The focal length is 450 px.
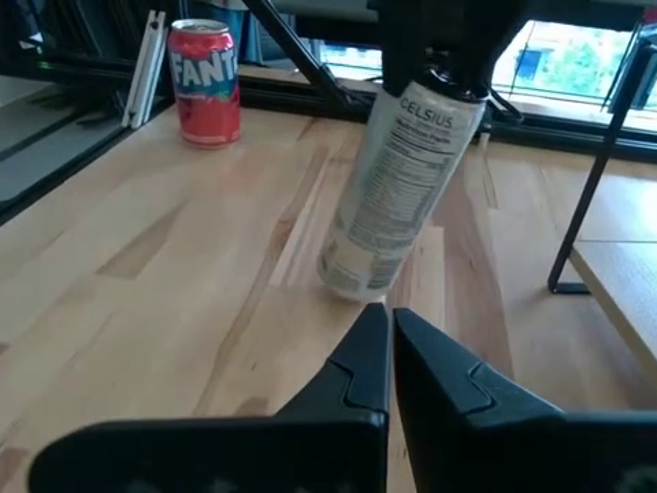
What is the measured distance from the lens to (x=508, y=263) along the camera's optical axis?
0.37m

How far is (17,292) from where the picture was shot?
1.037 feet

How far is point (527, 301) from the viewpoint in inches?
12.99

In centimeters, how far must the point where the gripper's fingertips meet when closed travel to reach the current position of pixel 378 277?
18.3

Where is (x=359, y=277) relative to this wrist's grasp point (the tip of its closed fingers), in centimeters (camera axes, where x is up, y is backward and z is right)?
(-0.1, -18.3, 0.3)

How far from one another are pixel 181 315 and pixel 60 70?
0.53m

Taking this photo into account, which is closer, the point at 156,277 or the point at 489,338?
the point at 489,338

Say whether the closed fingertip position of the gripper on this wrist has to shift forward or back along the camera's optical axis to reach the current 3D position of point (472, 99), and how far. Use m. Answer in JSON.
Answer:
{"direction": "forward", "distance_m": 0.105}

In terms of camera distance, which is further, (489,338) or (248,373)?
(489,338)

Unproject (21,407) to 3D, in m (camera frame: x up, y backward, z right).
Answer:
(-0.087, -0.248, -0.165)

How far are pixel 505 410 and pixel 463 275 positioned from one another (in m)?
0.31

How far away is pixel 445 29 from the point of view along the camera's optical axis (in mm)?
206

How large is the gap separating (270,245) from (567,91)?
11.909 ft

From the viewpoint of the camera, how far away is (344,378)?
2.65 inches

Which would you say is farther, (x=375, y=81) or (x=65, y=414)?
(x=375, y=81)

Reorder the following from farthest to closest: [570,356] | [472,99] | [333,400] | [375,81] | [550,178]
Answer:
[375,81]
[550,178]
[570,356]
[472,99]
[333,400]

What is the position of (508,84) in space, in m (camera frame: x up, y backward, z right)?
(1.285, -3.420, 1.427)

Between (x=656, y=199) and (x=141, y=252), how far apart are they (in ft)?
1.74

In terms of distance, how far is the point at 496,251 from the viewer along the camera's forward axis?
0.38 meters

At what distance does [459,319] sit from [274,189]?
224mm

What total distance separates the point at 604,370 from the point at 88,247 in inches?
15.23

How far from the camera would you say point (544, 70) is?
3.27 meters

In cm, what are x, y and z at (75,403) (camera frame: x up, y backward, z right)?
(-8.6, -25.1, -13.8)

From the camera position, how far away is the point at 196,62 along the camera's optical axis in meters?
0.44

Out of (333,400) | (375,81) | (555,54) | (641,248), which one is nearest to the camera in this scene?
(333,400)

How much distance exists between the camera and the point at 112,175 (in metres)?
0.45

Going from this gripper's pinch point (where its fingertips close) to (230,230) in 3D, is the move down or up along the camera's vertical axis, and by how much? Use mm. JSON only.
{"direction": "up", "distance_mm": 32}
